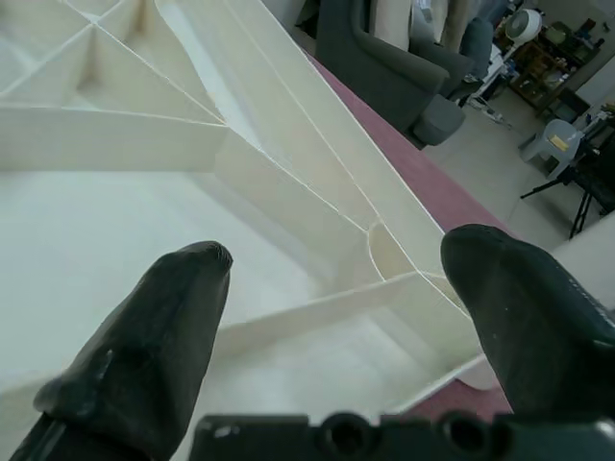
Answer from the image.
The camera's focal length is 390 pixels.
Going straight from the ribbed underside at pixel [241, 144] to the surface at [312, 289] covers 81 millimetres.
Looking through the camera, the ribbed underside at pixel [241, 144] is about 197 millimetres away.
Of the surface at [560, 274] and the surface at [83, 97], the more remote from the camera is the surface at [83, 97].
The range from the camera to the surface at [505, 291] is 78 millimetres.
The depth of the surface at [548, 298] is 67 millimetres.
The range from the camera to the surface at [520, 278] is 73 millimetres.
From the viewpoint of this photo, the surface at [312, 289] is 182 millimetres away.
